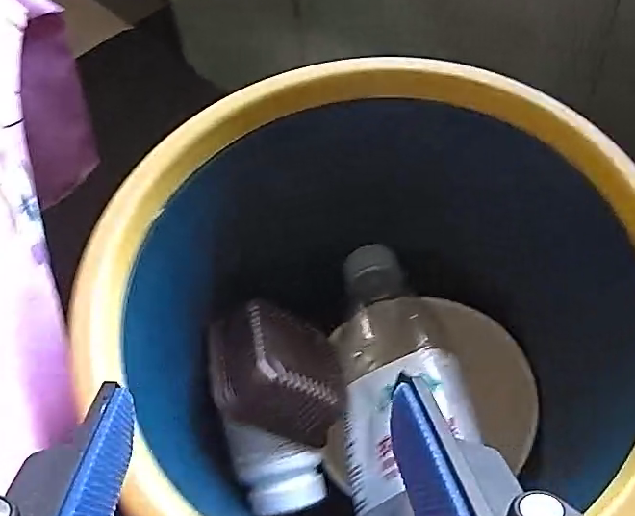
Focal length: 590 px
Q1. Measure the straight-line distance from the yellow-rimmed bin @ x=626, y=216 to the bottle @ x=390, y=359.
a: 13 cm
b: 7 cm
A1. a

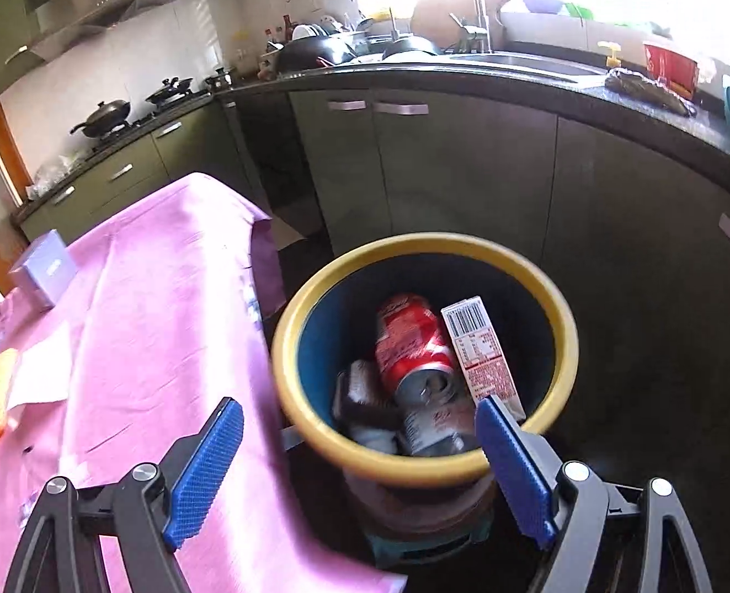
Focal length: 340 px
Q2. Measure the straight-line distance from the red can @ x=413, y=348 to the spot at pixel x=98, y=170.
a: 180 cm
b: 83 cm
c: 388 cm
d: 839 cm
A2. a

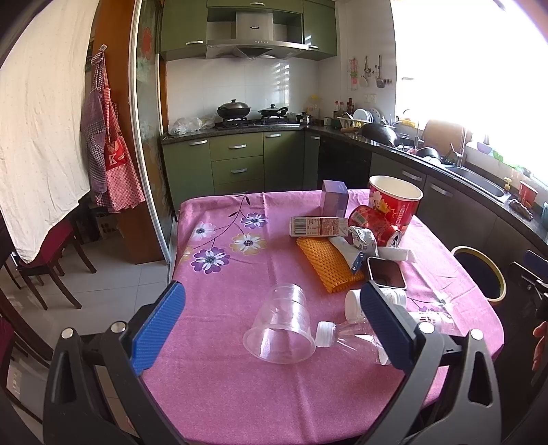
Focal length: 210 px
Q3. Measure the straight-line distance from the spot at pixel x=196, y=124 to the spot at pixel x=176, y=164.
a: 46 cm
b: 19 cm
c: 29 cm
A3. a

